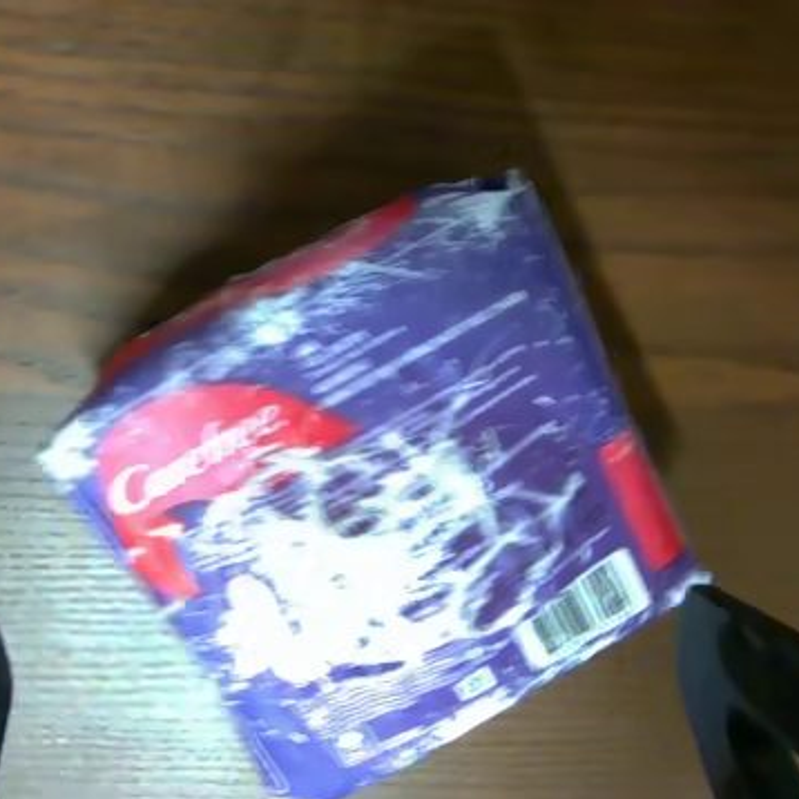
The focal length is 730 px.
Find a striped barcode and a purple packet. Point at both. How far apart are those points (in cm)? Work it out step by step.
Striped barcode: at (608, 594), depth ~ 16.8 cm
Purple packet: at (351, 458), depth ~ 15.5 cm
Offset across the image ~ 6.9 cm
Depth offset = 16.8 - 15.5 = 1.3 cm
Total distance = sqrt(offset across the image**2 + depth offset**2) = sqrt(6.9**2 + 1.3**2) = 7.0 cm
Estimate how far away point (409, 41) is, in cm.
19.2
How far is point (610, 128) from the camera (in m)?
0.202
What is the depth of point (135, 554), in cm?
15.7
